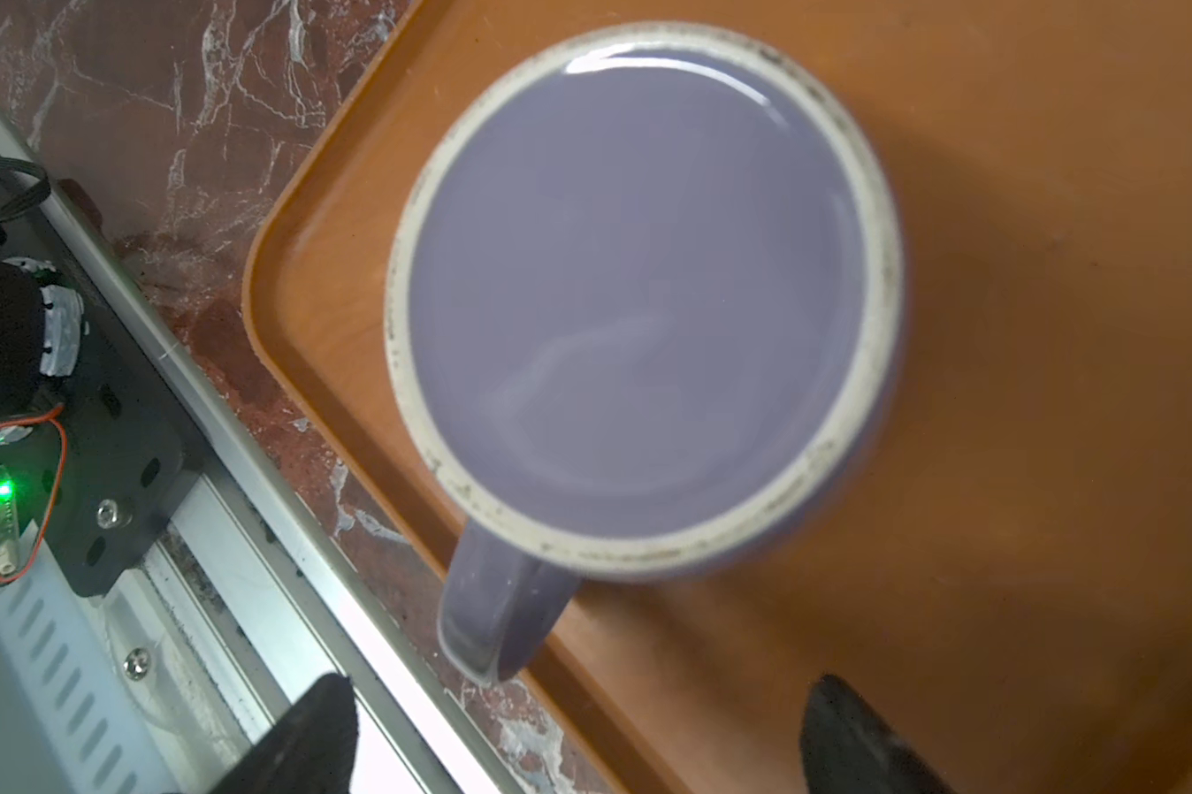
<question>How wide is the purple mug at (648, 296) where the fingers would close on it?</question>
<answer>72 mm</answer>
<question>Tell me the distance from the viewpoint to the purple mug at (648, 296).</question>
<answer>85 mm</answer>
